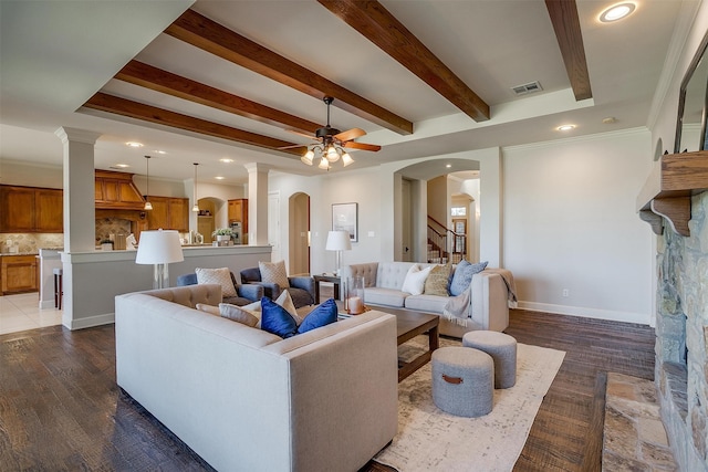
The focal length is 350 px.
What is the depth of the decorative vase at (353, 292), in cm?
319.1
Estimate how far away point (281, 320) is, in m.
1.925
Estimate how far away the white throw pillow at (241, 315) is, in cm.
210.7
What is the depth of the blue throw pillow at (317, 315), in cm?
192.9
